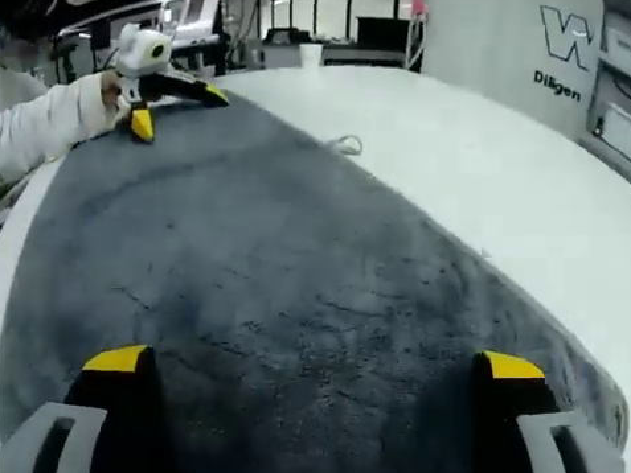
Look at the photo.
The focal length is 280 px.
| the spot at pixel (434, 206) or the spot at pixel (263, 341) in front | the spot at pixel (263, 341) |
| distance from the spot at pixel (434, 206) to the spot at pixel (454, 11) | 278.7 centimeters |
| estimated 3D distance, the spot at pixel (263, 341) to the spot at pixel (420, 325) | 7.8 centimeters |
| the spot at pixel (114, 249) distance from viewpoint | 16.2 centimeters |
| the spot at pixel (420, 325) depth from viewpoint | 13.1 centimeters |
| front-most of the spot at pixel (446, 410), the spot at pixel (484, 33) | the spot at pixel (446, 410) |
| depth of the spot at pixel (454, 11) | 169.7 centimeters |
